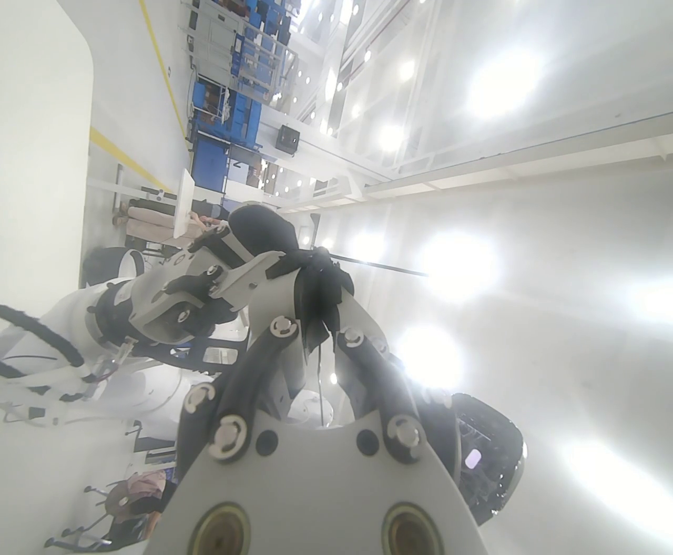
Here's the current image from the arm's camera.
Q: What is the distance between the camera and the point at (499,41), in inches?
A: About 190.8 inches from the camera.
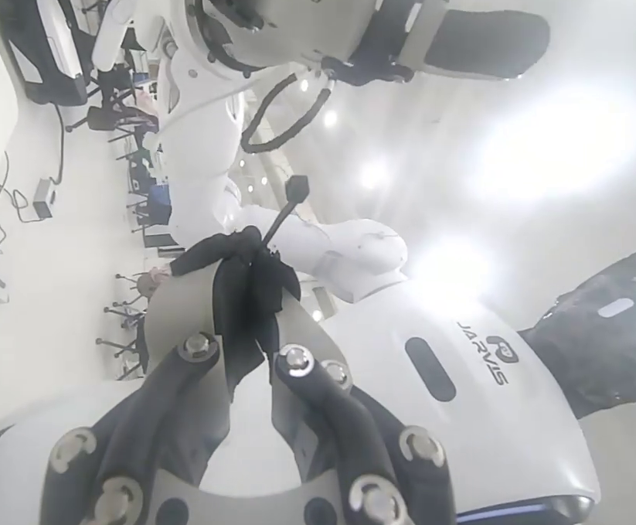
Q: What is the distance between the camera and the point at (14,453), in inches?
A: About 11.2 inches from the camera.
